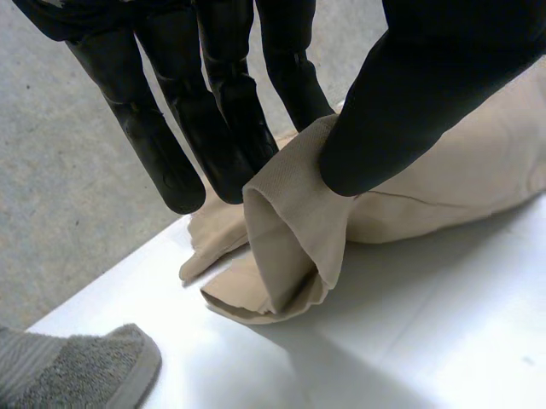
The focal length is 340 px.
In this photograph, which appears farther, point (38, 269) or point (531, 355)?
point (38, 269)

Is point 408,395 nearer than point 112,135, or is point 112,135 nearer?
point 408,395

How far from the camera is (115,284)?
0.534m

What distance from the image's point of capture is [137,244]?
24.91 inches

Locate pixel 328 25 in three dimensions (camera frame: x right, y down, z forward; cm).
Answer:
(13.8, -45.5, 83.3)

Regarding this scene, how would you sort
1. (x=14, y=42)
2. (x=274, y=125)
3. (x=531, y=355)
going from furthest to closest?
1. (x=274, y=125)
2. (x=14, y=42)
3. (x=531, y=355)

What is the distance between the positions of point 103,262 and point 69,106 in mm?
275

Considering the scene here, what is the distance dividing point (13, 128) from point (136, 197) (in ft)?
0.697

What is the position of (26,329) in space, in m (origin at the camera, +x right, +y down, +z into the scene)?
(-0.411, 0.203, 0.550)

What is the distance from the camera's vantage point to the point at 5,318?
21.10 inches

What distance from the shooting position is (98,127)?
58.5 centimetres

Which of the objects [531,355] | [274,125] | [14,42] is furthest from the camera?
[274,125]

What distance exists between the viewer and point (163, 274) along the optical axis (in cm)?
48.9

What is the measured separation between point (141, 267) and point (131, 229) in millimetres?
111

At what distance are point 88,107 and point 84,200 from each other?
0.161 meters

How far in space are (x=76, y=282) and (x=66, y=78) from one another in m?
0.349

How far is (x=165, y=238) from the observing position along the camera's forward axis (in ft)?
1.999

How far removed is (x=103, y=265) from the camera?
60.5 cm

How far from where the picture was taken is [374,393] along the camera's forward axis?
0.245 meters

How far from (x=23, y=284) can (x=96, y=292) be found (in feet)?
0.408

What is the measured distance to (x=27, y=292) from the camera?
549 millimetres

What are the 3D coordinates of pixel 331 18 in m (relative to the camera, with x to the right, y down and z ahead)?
(0.144, -0.475, 0.834)
